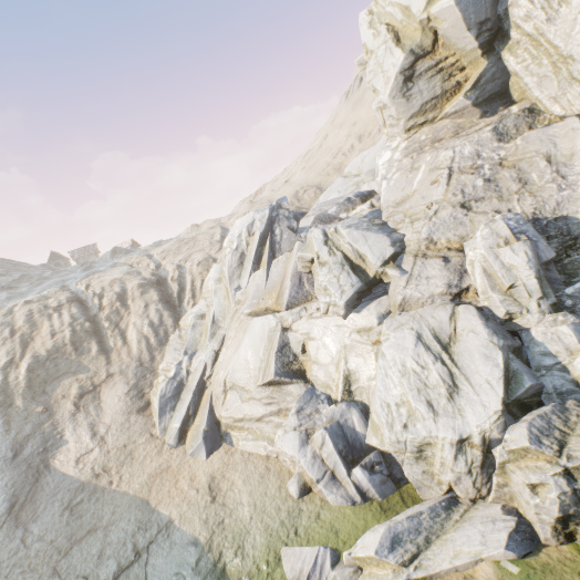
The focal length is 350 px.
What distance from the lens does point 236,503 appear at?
14392mm

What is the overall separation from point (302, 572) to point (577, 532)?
7529 mm

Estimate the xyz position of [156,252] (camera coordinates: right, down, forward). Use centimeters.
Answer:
(-1828, -499, 4742)

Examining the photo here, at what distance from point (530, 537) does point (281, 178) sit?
65.7 meters

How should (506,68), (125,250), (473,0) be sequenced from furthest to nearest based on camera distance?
(125,250)
(506,68)
(473,0)

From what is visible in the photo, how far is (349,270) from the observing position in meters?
17.7

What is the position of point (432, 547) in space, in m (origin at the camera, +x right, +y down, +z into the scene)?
(3.98, 7.28, 10.01)

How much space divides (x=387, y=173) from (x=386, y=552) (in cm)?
1843

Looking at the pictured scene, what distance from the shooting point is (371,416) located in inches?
564

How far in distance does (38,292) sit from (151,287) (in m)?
17.5

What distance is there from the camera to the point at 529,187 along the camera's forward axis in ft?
50.6

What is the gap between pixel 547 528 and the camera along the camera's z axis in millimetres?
8884

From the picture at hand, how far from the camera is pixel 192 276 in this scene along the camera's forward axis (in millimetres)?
33948

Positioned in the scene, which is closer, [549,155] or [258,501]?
[258,501]

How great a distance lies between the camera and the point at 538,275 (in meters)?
12.8

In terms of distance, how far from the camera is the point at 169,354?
25.3 meters

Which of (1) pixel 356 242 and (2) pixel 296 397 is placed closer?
(2) pixel 296 397

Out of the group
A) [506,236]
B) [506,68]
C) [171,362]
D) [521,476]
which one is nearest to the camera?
[521,476]

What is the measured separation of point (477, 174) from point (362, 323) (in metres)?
8.57

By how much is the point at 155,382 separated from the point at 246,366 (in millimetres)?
8300

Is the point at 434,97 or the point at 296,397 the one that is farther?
the point at 434,97

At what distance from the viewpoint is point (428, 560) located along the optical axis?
964cm

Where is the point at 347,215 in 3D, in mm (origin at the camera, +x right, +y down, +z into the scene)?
(3367, -4481, 21804)
